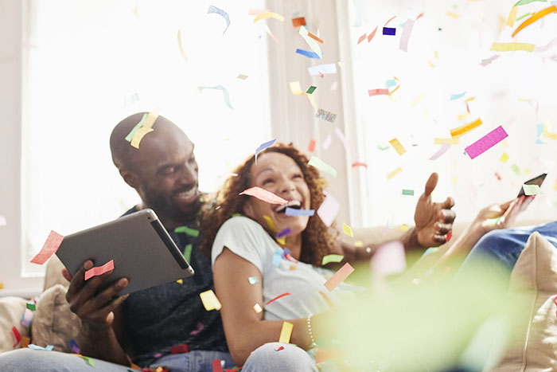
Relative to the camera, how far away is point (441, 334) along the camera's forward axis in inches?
49.7

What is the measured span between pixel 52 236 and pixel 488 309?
3.34 feet

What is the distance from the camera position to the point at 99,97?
7.30ft

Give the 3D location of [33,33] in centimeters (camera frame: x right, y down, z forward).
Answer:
(-97, -61, 226)

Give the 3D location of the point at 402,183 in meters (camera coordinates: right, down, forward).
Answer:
(0.46, -0.01, 2.12)

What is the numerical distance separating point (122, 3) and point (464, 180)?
58.9 inches

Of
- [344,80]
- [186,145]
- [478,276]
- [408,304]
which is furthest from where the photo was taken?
[344,80]

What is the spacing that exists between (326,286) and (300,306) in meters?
0.09

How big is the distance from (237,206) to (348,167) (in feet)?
2.18

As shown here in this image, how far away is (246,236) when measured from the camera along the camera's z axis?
144 cm

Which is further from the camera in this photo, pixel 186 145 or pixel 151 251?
pixel 186 145

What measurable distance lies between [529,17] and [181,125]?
1.29 m

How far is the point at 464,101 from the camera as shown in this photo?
208 centimetres

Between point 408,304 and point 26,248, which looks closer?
point 408,304

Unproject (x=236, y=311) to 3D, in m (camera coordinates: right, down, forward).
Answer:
(-0.10, 0.29, 1.33)

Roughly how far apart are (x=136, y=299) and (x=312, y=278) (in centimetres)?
49

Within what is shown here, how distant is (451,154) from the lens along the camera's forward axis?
209 centimetres

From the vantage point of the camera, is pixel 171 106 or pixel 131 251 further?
pixel 171 106

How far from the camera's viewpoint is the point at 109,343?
1.34 m

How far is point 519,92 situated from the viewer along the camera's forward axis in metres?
2.02

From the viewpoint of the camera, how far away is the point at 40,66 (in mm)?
2256

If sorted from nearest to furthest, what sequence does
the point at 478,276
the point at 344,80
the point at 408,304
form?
the point at 478,276 < the point at 408,304 < the point at 344,80

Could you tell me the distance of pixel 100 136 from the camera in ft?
7.25
